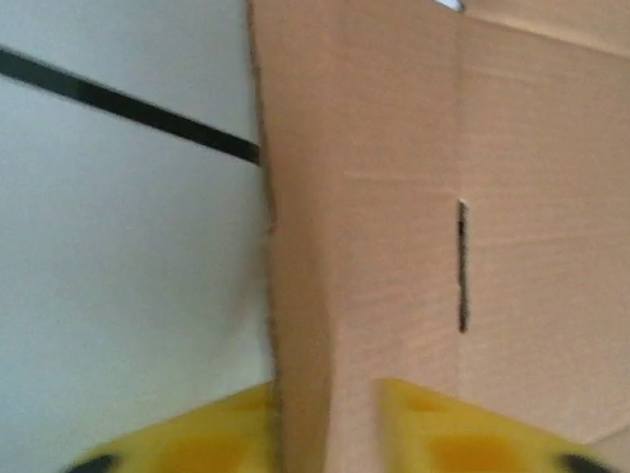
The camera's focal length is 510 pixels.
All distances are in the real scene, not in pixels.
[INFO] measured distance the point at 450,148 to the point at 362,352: 6 cm
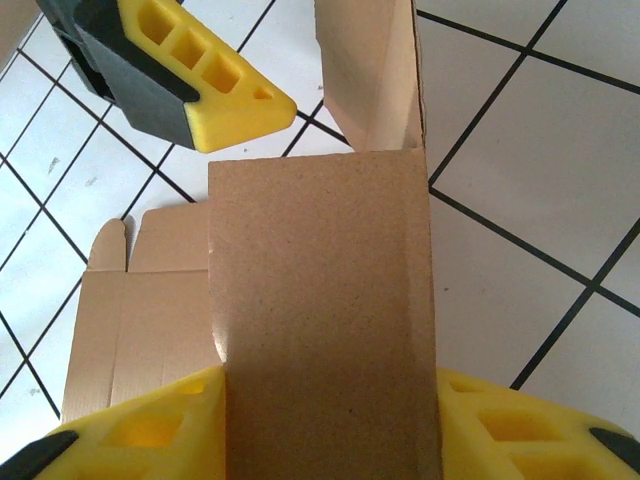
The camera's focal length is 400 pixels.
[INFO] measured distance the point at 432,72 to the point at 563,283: 15 cm
